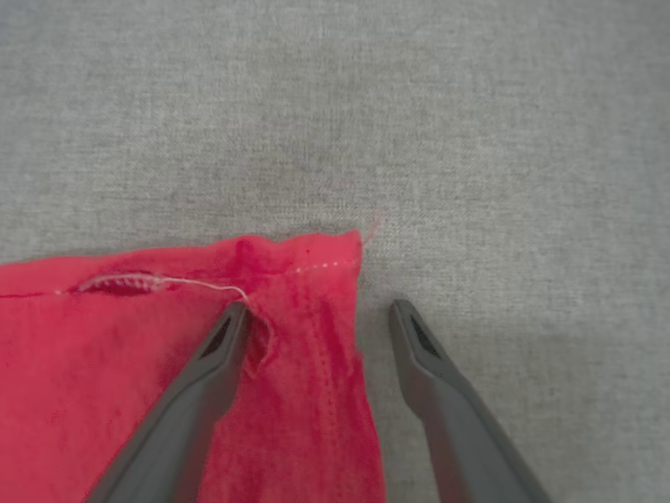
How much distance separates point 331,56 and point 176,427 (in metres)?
0.12

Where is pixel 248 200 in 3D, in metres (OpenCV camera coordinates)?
(-0.027, -0.016, 0.108)

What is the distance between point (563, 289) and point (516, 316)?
0.063ft

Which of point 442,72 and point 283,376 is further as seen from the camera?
point 442,72

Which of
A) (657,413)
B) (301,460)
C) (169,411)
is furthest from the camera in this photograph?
(657,413)

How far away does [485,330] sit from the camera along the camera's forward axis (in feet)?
0.36

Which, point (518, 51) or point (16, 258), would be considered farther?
point (518, 51)

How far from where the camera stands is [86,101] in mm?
110

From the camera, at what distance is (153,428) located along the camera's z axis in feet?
0.20

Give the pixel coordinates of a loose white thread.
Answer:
(200, 283)

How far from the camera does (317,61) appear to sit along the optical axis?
12.2cm

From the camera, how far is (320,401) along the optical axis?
91 millimetres

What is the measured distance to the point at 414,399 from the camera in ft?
0.28

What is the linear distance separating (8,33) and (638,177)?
237 mm

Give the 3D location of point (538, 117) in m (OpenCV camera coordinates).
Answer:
(0.073, -0.048, 0.128)

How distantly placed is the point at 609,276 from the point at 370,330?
8.3 cm

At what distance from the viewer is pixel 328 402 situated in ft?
0.30

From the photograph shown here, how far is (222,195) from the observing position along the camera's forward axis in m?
0.11
